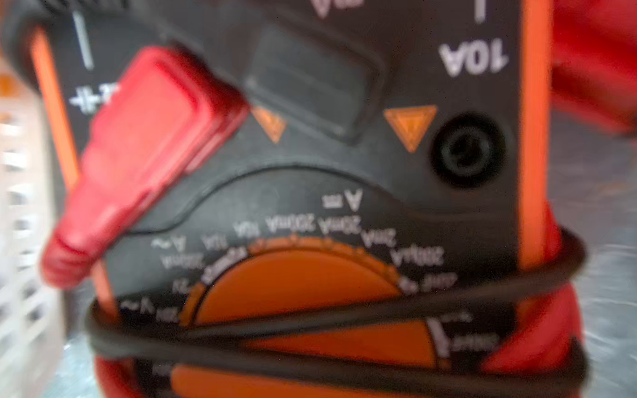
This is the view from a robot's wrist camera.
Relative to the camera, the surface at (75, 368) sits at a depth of 0.151 metres.
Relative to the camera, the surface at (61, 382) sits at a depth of 0.154 metres.
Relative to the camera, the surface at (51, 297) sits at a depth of 0.131 metres.
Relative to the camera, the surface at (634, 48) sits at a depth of 0.051 metres.
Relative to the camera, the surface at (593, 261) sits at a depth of 0.110 metres.
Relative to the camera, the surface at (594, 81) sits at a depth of 0.057 metres.
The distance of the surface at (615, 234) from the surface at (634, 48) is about 0.084 metres.
